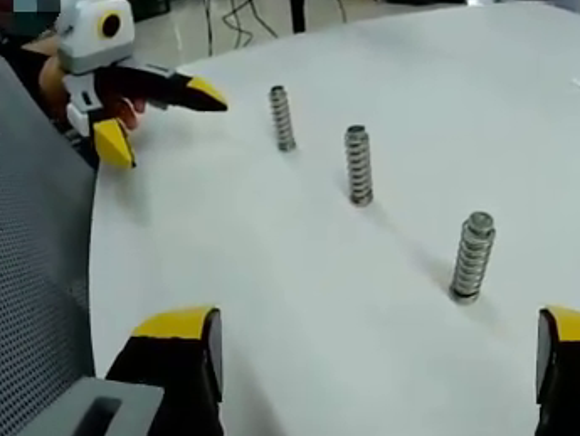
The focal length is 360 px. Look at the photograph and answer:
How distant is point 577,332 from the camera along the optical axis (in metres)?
0.061

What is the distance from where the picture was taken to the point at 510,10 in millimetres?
699

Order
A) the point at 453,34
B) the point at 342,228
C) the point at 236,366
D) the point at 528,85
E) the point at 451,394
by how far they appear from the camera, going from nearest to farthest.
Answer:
1. the point at 451,394
2. the point at 236,366
3. the point at 342,228
4. the point at 528,85
5. the point at 453,34

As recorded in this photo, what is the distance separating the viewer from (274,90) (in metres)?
0.288

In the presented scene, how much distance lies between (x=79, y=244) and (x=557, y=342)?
1.142 feet

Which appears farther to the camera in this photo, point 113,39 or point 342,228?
point 113,39

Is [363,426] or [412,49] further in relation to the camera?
[412,49]

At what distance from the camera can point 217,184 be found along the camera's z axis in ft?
0.995

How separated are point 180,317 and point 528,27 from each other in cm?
84.6

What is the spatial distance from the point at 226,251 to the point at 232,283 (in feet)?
0.095

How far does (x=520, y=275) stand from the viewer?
0.177 metres

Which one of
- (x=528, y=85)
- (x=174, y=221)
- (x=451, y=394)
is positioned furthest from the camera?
(x=528, y=85)

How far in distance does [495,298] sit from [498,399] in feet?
0.201

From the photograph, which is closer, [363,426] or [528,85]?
[363,426]

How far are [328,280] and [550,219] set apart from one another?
159 mm

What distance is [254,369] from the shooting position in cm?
17.5

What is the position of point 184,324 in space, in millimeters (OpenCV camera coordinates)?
(-28, 27, 85)

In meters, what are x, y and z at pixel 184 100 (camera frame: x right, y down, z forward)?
(-0.109, -0.111, 0.331)

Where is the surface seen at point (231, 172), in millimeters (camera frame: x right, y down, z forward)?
(-53, -39, 313)

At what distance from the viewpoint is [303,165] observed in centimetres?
30.2

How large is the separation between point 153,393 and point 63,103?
35.0cm

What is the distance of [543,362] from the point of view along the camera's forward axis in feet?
0.213

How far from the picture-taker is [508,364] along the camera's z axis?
0.466 feet
